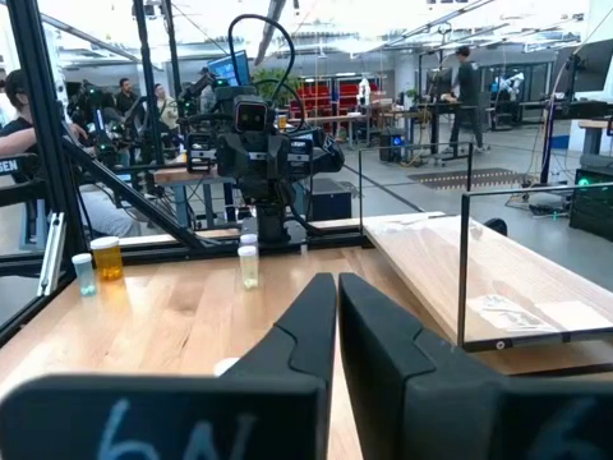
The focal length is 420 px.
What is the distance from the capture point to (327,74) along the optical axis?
164.39 inches

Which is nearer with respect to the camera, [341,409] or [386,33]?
[341,409]

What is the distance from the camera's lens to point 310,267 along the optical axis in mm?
684

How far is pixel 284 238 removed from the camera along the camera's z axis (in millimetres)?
779

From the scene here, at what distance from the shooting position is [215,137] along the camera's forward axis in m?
0.600

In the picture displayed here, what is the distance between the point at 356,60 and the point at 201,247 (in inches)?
155.00

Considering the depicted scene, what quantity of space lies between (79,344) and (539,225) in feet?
12.143

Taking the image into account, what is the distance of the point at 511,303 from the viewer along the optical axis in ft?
1.414

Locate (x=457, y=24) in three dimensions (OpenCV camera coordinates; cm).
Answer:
(153.9, -208.9, 418.7)

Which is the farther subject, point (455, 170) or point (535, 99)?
point (535, 99)

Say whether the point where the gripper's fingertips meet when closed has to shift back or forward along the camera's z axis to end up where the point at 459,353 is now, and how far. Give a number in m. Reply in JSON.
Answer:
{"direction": "back", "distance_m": 0.043}

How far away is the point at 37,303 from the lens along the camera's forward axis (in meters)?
0.607

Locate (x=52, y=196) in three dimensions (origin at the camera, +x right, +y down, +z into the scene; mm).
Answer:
(-440, -59, 697)

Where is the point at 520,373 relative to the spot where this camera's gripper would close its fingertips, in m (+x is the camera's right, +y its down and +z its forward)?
(0.194, 0.118, 0.282)

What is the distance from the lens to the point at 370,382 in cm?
7.7

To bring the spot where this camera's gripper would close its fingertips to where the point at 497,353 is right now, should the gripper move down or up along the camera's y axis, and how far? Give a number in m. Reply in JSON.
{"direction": "down", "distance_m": 0.104}

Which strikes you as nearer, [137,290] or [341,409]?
[341,409]

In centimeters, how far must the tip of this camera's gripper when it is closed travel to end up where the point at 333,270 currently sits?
56.0

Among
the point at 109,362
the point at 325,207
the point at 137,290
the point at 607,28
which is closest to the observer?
the point at 109,362

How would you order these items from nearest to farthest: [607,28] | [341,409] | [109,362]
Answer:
1. [341,409]
2. [109,362]
3. [607,28]

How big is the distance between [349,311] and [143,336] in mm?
475

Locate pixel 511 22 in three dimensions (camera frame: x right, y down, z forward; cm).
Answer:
(206.9, -209.7, 415.6)

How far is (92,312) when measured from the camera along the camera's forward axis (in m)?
0.571

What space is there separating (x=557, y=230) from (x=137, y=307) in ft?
11.484

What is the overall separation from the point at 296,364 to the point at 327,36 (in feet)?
14.535

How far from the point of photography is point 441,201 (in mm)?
3132

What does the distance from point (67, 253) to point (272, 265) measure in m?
0.374
